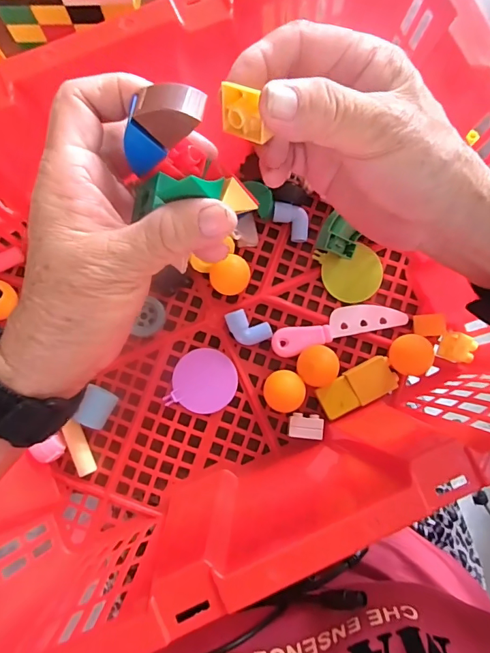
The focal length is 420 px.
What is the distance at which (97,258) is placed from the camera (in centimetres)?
16.6

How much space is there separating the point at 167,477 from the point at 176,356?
108 millimetres

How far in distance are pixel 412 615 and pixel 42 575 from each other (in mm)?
261

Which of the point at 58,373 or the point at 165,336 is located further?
the point at 165,336

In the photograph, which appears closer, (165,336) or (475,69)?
(475,69)

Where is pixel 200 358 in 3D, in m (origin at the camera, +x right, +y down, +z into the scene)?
(-0.040, 0.029, 0.385)

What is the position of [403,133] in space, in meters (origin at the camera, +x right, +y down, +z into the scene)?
(0.063, -0.077, 0.169)

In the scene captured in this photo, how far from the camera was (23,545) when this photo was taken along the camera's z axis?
0.333 meters

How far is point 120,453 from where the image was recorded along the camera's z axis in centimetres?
38.0

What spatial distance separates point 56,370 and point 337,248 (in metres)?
0.289

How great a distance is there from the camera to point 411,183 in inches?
7.06

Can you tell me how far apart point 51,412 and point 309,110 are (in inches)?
6.55

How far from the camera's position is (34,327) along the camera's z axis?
174mm

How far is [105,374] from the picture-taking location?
1.295ft

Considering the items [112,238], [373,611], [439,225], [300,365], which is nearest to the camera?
[112,238]

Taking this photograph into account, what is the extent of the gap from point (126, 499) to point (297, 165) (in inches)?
12.18

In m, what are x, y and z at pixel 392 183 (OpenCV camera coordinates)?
(0.064, -0.062, 0.182)

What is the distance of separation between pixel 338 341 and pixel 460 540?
0.248 meters

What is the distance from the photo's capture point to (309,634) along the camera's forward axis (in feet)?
0.866

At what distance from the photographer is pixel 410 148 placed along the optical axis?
17.1cm

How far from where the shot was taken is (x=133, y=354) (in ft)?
1.298

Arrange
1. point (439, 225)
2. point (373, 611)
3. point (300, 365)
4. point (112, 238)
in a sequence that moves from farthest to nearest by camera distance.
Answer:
point (300, 365), point (373, 611), point (439, 225), point (112, 238)

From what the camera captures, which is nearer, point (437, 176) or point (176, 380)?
point (437, 176)
